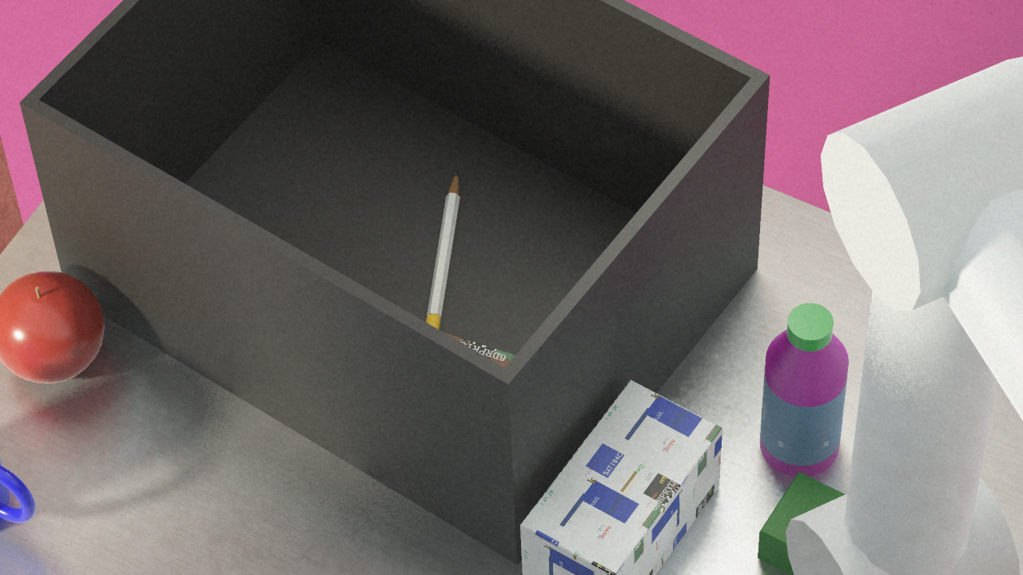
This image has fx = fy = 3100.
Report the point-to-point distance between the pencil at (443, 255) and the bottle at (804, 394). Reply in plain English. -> The estimated distance from the bottle at (804, 394) to the pencil at (443, 255) is 0.32 meters.
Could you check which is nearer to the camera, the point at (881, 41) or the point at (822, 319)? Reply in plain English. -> The point at (881, 41) and the point at (822, 319) differ in depth, and the closer of them is the point at (822, 319).
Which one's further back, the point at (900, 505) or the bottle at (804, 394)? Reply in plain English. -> From the camera's viewpoint, the farther of the point at (900, 505) and the bottle at (804, 394) is the bottle at (804, 394).
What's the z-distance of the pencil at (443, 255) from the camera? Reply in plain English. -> In this image, the depth of the pencil at (443, 255) is roughly 2.24 meters.
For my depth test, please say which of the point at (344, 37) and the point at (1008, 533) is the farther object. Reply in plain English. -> Of the point at (344, 37) and the point at (1008, 533), the one sitting further away is the point at (344, 37).
